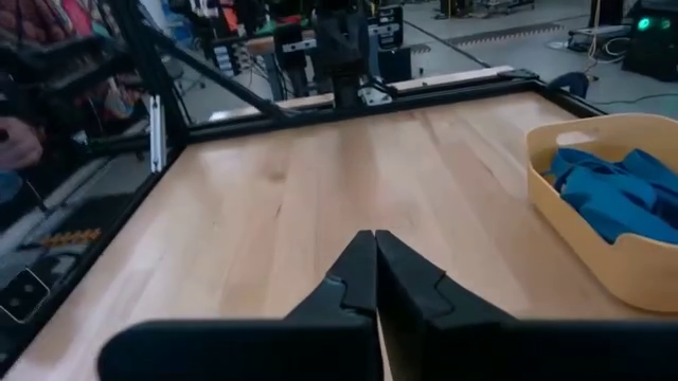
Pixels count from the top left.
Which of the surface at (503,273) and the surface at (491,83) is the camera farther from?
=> The surface at (491,83).
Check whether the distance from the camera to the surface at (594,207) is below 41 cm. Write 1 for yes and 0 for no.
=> 1
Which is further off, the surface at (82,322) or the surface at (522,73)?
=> The surface at (522,73).
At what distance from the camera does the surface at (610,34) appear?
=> ~339.2 cm.
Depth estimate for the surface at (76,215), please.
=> ~222.2 cm.
